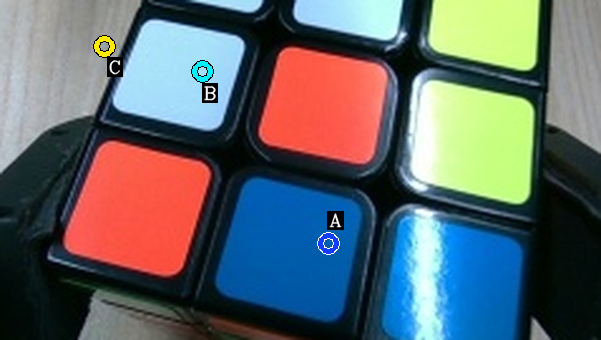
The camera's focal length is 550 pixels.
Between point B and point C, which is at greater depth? Point C
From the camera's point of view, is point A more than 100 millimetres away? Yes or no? No
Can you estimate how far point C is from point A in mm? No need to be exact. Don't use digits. One hundred one millimetres
